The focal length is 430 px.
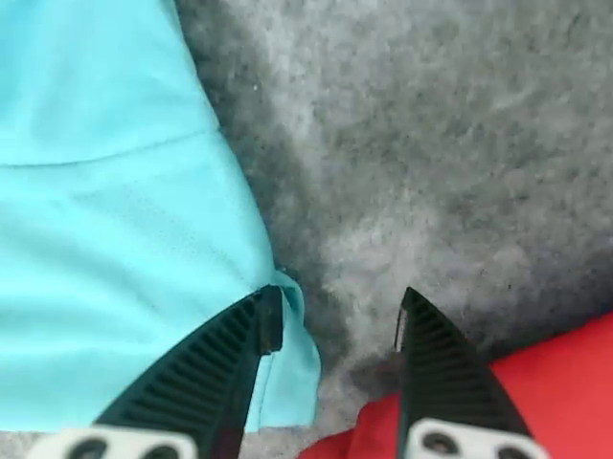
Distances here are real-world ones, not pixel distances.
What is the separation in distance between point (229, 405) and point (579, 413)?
0.319 feet

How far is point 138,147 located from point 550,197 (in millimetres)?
122

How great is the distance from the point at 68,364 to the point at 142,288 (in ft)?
0.163

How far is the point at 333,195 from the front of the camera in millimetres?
133

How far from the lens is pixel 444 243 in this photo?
140 millimetres

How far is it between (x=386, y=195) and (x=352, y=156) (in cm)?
1.6

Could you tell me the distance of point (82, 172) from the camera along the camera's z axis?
123 millimetres

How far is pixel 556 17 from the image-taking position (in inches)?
4.30

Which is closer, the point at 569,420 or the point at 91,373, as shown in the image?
the point at 569,420

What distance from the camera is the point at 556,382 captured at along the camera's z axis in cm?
12.4

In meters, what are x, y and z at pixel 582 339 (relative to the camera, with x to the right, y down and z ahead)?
(0.078, 0.032, 0.126)

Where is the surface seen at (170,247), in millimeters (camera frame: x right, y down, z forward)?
(-45, 5, 133)

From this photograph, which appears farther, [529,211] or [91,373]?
[91,373]

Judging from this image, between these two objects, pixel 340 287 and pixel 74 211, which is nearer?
pixel 74 211

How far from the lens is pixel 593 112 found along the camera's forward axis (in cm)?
12.0

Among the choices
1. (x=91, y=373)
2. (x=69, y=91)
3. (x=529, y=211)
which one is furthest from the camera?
(x=91, y=373)

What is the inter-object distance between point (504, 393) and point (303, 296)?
78 millimetres

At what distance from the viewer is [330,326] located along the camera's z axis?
0.156 meters

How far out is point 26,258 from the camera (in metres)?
0.135

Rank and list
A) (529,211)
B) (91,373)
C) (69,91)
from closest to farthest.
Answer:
(69,91)
(529,211)
(91,373)

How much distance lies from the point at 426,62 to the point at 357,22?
0.069ft

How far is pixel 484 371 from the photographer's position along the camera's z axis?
0.303ft

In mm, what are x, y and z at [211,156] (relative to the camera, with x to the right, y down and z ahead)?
(-30, -21, 122)
